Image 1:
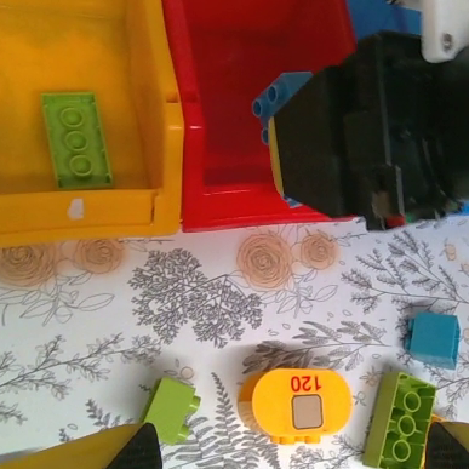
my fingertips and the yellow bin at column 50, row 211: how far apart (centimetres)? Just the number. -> 20
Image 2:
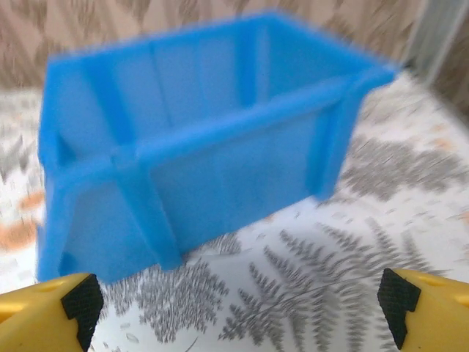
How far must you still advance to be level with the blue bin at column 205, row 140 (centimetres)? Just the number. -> 7
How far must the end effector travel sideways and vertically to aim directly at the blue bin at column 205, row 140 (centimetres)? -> left 2, then up 3
